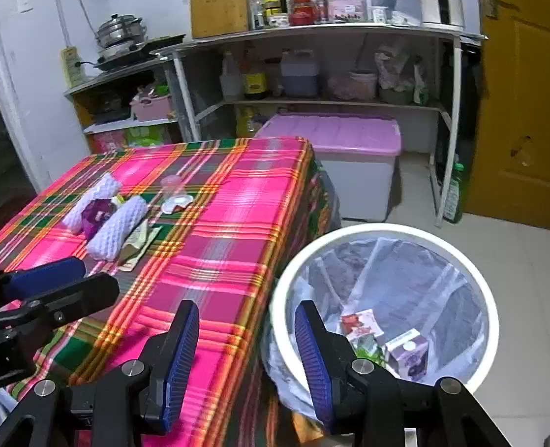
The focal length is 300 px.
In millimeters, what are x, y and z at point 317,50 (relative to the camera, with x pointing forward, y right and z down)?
(1203, 206, -780)

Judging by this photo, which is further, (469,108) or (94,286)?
(469,108)

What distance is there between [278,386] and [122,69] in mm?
1322

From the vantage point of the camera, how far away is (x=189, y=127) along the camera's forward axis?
118.7cm

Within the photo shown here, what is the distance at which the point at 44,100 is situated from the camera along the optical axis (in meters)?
1.09

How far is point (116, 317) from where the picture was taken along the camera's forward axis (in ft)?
0.85

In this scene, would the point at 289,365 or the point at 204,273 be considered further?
the point at 204,273

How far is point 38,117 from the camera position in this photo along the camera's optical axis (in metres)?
1.10

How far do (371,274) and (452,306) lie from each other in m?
0.12

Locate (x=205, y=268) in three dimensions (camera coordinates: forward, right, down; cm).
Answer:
(30.7, -7.2, 4.6)

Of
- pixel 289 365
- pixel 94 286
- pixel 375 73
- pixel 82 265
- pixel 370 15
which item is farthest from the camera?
pixel 375 73

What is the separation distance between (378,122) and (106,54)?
127.9 cm

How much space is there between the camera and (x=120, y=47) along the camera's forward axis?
123.8 centimetres

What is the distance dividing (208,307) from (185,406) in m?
0.10

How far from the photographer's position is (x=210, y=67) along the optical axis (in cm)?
124.7

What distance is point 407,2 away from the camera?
79.6cm

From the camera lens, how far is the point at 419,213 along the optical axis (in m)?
1.15

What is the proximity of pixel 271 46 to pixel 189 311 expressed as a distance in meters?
1.38

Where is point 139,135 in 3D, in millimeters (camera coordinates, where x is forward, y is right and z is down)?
(1338, -656, -440)

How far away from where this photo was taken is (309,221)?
509 mm

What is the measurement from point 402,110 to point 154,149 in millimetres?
1123

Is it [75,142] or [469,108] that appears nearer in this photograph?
[469,108]

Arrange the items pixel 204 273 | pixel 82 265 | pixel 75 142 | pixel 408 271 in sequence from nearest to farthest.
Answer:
pixel 82 265, pixel 204 273, pixel 408 271, pixel 75 142
